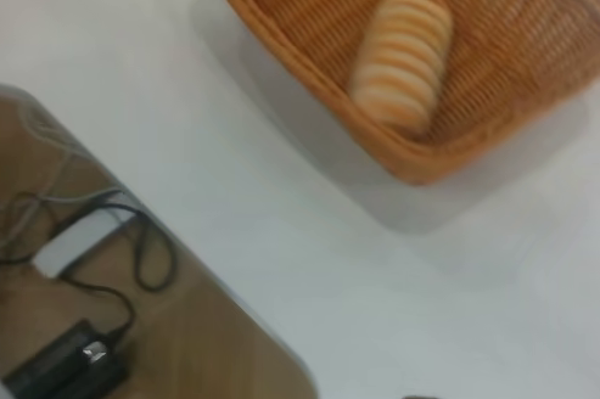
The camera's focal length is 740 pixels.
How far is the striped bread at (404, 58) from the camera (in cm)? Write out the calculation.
Actual span ≈ 6.1 cm
Edge pixels: (362, 45), (443, 71)
Span in the image = sqrt((443 - 362)^2 + (71 - 45)^2) = 85 px
Depth = focal length * actual span / span in the image = 740 * 6.1 / 85 = 53.1 cm
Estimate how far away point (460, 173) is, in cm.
54.7
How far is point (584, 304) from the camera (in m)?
0.504
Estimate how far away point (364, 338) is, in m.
0.497
